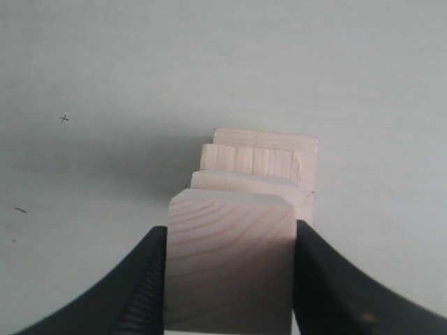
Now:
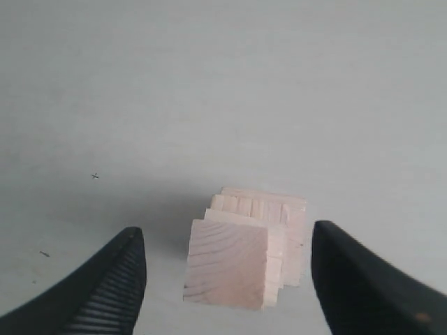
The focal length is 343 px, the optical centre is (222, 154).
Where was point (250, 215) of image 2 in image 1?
[252, 170]
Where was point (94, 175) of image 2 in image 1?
[63, 117]
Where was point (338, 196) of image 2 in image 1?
[353, 127]
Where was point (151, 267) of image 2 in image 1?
[142, 218]
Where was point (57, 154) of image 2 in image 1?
[15, 94]
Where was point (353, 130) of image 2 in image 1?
[374, 44]
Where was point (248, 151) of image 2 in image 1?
[245, 77]
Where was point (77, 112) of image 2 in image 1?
[29, 39]
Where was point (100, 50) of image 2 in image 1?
out of view
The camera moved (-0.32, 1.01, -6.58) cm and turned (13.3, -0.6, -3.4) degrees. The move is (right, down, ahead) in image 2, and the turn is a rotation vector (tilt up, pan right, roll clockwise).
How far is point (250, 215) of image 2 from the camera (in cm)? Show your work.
Match in image 1: (252, 170)
Lens distortion: small
With the camera's turn undone = (252, 170) rotated by (-13.3, 0.6, 3.4) degrees = (253, 254)
Shift in y = 254 - 215 = 39 px
Pixels from centre = 254 - 154 = 100 px
Depth = (focal length * move down - pixels from centre * move ahead) / shift = (343 * 1.01 - 100 * (-6.58)) / 39 = (346.43 - (-658)) / 39 = 1004.43 / 39 = 25.8 cm
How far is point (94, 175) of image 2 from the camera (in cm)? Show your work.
Match in image 1: (63, 117)
Lens distortion: small
With the camera's turn undone = (63, 117) rotated by (-13.3, 0.6, 3.4) degrees = (68, 188)
Shift in x = 68 - 94 = -26 px
Pixels from centre = 68 - 222 = -154 px
Depth = (focal length * move right - pixels from centre * move ahead) / shift = (343 * (-0.32) - (-154) * (-6.58)) / (-26) = (-109.76 - 1013.32) / (-26) = -1123.08 / (-26) = 43.2 cm
